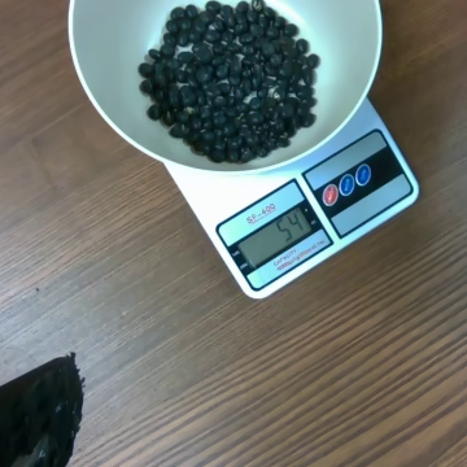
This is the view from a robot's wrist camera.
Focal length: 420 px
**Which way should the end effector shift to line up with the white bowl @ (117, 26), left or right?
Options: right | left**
left

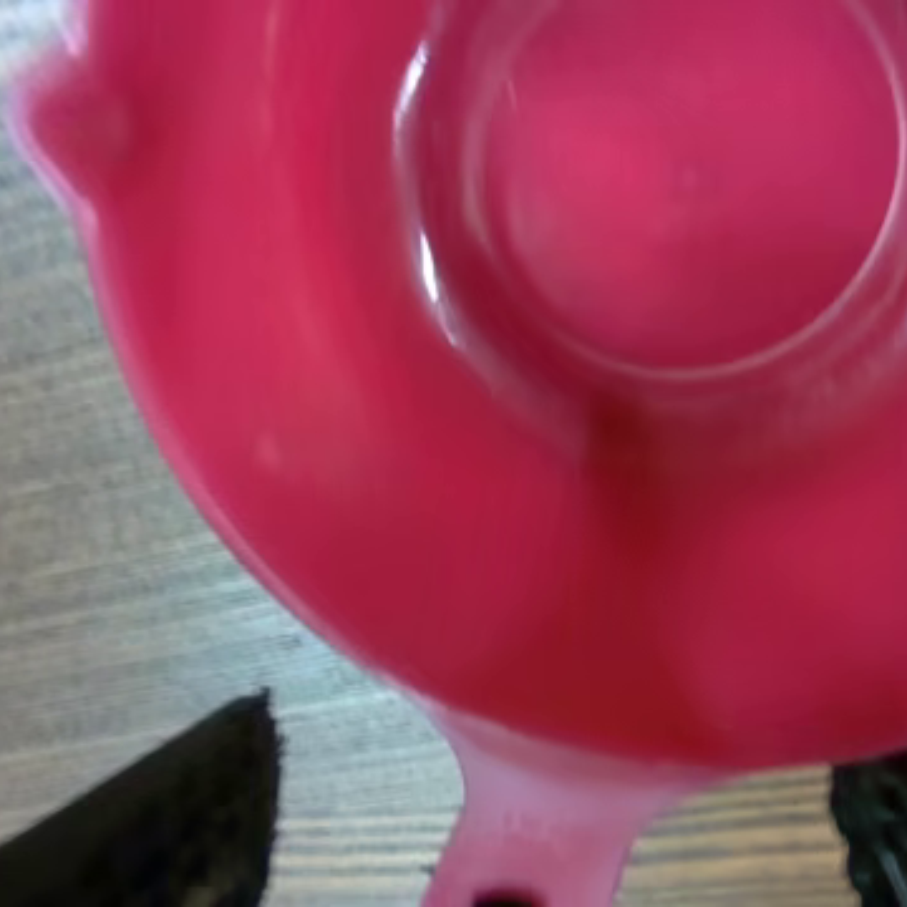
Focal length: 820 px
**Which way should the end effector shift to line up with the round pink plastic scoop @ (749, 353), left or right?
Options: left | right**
right

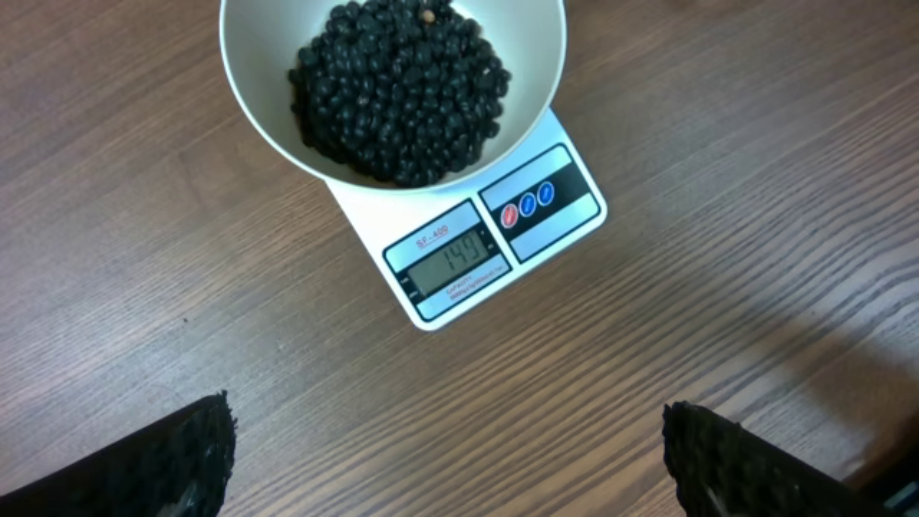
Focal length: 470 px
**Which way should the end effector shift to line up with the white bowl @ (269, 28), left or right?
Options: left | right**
left

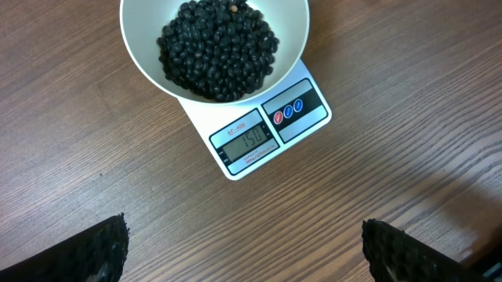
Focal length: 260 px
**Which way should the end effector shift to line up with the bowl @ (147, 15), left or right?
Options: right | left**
left

